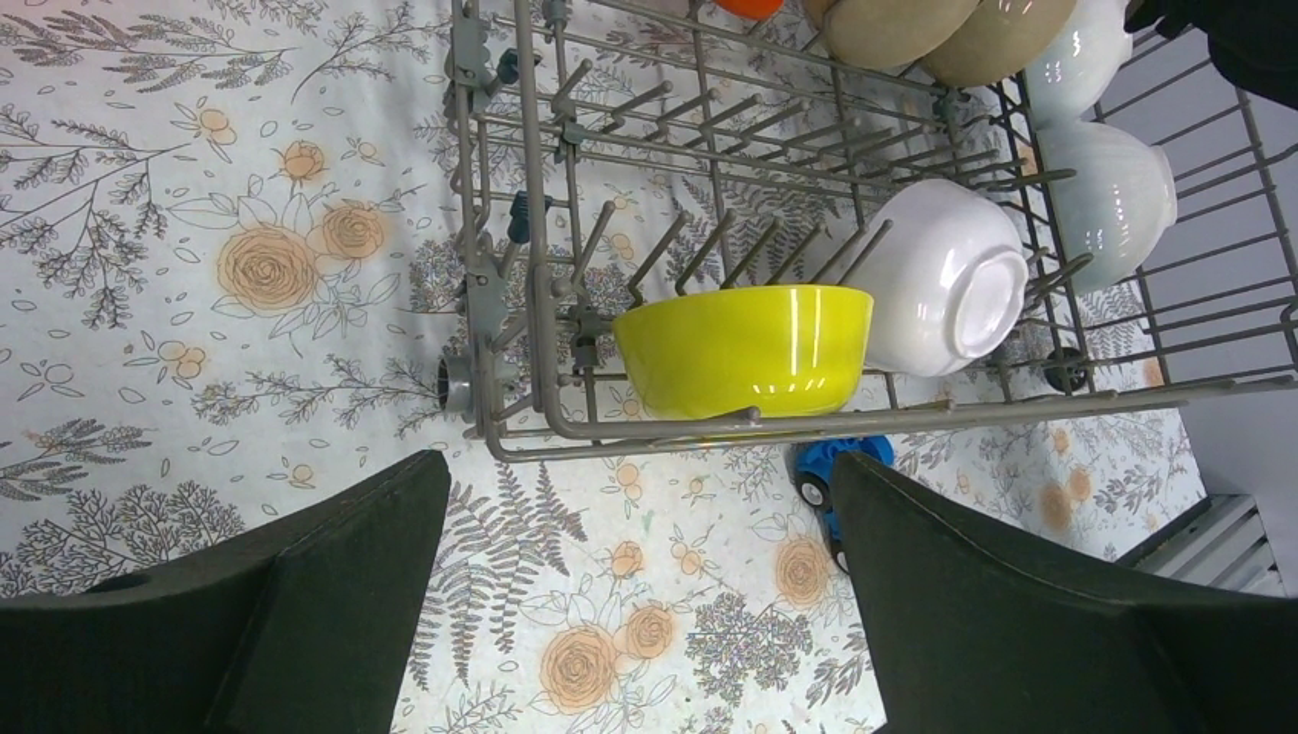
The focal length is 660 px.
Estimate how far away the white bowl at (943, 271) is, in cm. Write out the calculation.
Actual span: about 9.6 cm
Opposite edges: (903, 189), (966, 365)
Apparent span = sqrt((966 - 903)^2 + (365 - 189)^2) = 187 px
Depth = focal length * actual span / apparent span = 660 * 9.6 / 187 = 33.9 cm
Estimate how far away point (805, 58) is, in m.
0.427
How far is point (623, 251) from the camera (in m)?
0.378
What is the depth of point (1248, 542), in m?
0.643
